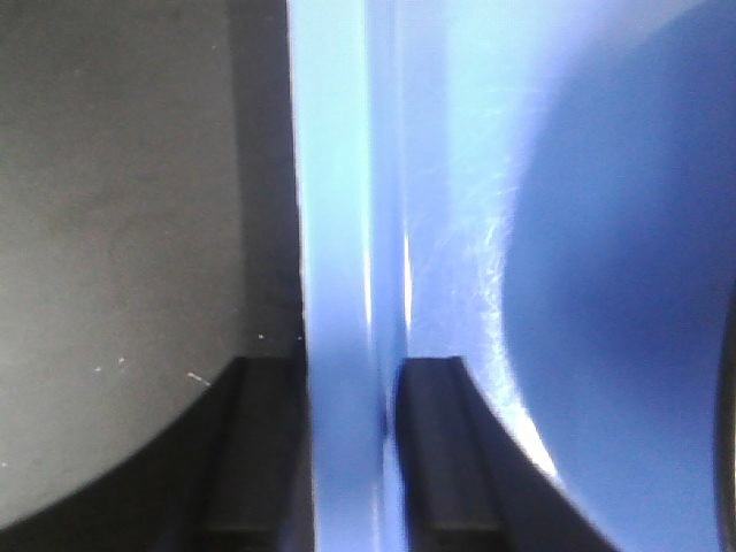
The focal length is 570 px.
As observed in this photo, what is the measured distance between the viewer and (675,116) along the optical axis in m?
0.148

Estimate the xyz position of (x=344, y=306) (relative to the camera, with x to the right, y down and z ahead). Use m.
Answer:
(-0.002, 0.011, 0.111)

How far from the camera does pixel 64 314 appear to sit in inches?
6.17

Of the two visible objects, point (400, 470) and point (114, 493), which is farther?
point (400, 470)

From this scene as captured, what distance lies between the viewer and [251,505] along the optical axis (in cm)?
7.1

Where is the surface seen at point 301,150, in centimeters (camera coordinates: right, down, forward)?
(-1.0, -2.0, 11.0)

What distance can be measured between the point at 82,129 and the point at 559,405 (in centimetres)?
14.9

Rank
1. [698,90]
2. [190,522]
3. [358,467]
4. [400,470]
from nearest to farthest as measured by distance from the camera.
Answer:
[190,522], [400,470], [358,467], [698,90]

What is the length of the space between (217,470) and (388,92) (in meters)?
0.095

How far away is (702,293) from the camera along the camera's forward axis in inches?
6.07

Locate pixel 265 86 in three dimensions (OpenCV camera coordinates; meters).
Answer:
(-0.023, -0.044, 0.152)

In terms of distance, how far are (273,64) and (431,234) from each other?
62 millimetres

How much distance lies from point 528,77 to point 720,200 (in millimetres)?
60

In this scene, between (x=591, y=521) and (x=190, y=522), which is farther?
(x=591, y=521)

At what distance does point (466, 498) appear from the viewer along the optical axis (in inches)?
2.78

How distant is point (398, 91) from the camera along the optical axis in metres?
0.150

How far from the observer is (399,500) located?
99 mm

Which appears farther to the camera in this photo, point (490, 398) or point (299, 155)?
point (490, 398)

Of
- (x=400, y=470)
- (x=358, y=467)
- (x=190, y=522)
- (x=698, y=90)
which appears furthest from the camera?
(x=698, y=90)

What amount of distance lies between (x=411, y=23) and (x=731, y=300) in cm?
11.0

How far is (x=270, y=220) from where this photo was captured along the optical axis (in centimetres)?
15.6

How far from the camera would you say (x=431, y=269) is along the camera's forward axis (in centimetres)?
15.5

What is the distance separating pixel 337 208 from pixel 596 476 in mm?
108
